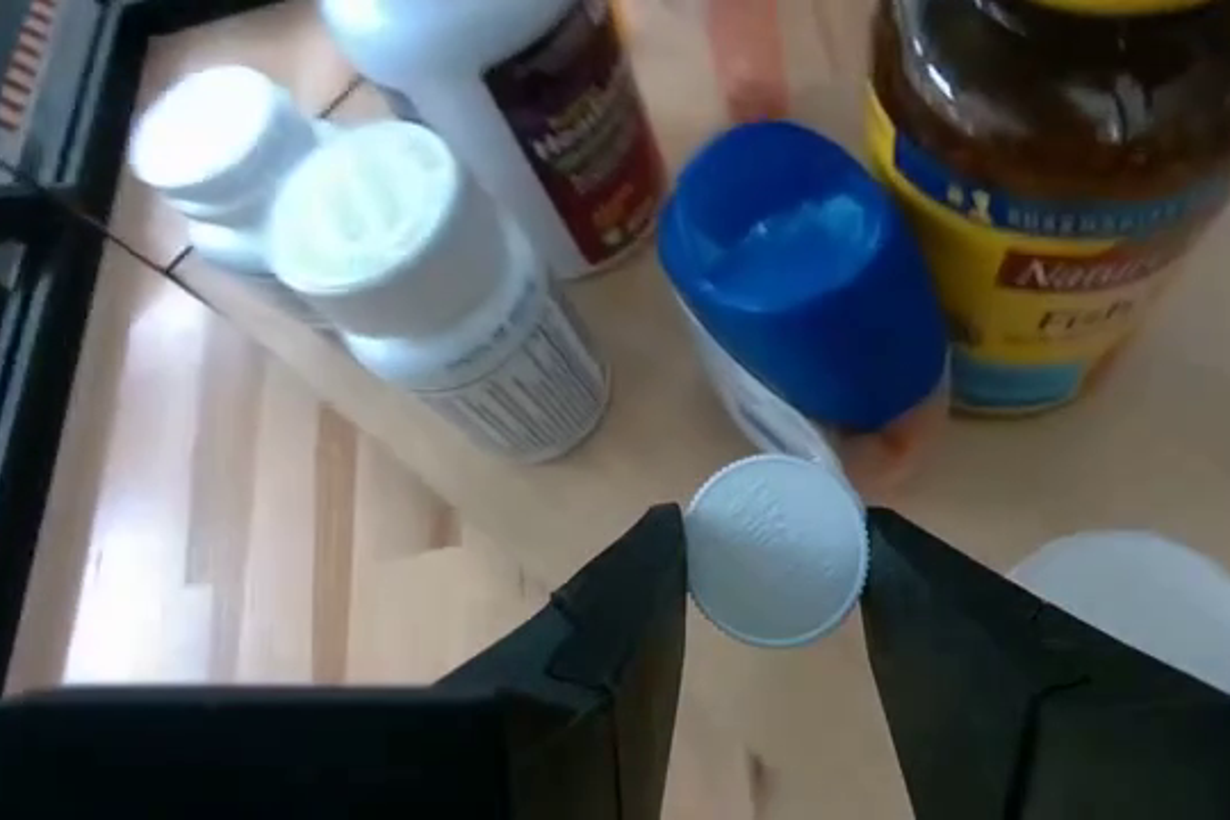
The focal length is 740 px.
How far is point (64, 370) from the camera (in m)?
0.332
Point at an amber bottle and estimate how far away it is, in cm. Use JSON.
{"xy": [1096, 194], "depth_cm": 12.5}
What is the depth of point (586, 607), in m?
0.072
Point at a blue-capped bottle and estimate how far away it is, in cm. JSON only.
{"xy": [798, 269], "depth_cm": 13.4}
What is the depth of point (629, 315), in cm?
24.1
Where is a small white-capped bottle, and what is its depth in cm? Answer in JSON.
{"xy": [773, 547], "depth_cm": 9.8}
